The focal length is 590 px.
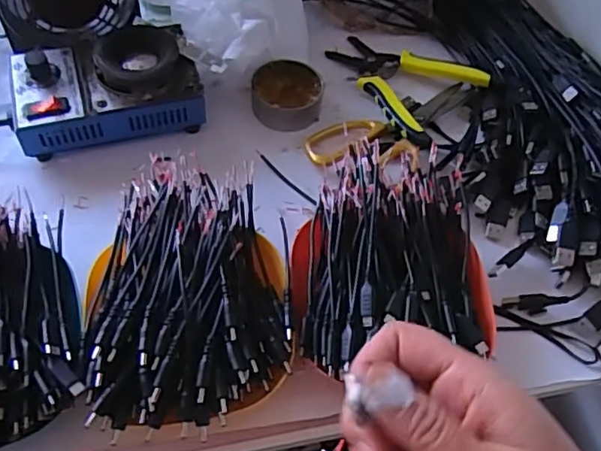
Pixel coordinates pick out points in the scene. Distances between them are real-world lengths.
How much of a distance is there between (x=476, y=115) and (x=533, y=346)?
21.4 centimetres

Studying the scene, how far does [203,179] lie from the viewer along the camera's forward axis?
0.434 m

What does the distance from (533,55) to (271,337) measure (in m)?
0.381

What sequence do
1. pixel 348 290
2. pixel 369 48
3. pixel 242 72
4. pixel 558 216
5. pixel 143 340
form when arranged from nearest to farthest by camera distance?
1. pixel 143 340
2. pixel 348 290
3. pixel 558 216
4. pixel 242 72
5. pixel 369 48

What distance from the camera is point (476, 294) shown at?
41.2cm

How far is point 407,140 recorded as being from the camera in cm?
50.4

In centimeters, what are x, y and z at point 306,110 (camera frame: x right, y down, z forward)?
(0.6, -10.4, 53.5)

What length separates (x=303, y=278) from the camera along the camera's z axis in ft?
1.344

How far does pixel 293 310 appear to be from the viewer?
0.395 metres

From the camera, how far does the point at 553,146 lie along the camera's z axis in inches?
19.23

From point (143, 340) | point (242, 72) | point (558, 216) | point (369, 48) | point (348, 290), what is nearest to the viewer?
point (143, 340)

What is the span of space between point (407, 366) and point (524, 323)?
224 mm

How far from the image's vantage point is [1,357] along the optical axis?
34.3cm

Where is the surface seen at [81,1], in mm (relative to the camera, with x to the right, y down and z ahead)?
(-197, -202, 535)

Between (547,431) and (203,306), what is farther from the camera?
(203,306)

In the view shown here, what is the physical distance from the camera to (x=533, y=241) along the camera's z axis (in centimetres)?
46.7

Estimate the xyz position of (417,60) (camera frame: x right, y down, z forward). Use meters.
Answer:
(0.111, -0.157, 0.562)

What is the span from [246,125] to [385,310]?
0.774 ft

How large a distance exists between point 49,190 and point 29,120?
0.185ft

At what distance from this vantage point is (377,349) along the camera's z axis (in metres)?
0.256

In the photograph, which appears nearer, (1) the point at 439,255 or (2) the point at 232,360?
(2) the point at 232,360

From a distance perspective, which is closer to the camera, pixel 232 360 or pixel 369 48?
pixel 232 360

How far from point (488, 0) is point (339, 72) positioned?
18.3 centimetres
